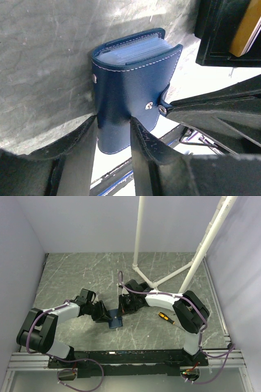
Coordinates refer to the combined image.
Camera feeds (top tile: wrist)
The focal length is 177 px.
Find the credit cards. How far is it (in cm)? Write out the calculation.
Position in the image: (248, 26)
Edge pixels: (242, 20), (260, 30)
Span in the image = √((260 - 242)² + (30 - 20)²) = 21 px
Real span ≈ 1.7 cm
Distance from the camera = focal length · real span / span in the image = 177 · 1.7 / 21 = 14.3 cm
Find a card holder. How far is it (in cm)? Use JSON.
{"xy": [127, 81], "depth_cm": 11.5}
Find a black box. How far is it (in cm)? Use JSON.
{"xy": [233, 57], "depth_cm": 16.9}
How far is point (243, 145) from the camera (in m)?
0.147
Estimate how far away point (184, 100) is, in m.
0.146
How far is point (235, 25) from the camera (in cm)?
14.7
